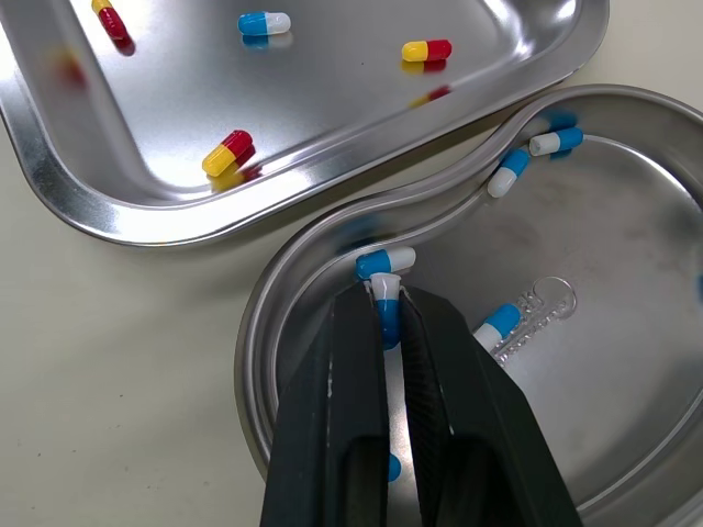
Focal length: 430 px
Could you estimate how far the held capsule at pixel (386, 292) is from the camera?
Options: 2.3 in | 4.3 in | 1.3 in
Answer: 4.3 in
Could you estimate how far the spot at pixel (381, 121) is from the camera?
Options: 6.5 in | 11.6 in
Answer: 6.5 in
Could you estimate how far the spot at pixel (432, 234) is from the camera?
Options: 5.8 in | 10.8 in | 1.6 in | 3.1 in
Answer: 5.8 in
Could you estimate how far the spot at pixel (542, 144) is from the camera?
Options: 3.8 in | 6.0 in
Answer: 6.0 in
